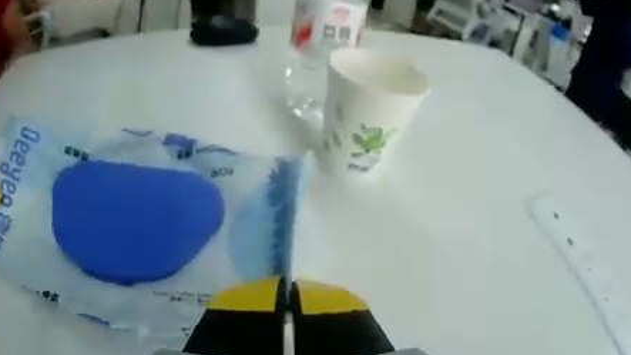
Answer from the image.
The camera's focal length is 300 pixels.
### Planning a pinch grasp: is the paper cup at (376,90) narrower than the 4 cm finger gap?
Nope

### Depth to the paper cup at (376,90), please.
16.8 cm or so.

